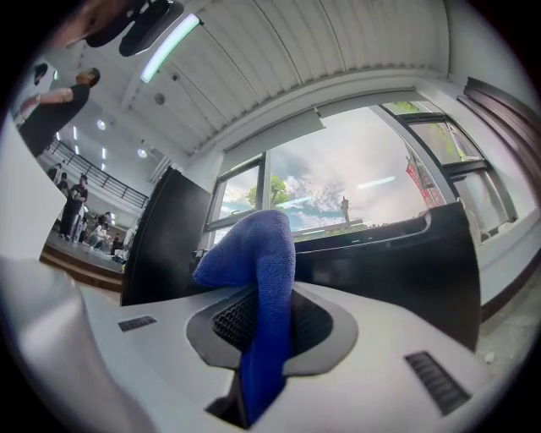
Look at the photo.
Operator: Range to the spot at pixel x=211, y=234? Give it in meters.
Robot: 1.710 meters
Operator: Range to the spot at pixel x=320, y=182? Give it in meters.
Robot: 1.123 meters
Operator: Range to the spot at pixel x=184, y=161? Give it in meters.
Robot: 2.527 meters
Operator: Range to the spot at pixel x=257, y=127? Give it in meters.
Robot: 1.879 meters
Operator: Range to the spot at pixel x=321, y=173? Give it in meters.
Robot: 1.154 meters
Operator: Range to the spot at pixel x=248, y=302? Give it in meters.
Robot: 0.081 meters
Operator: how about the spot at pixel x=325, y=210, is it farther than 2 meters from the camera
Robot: No
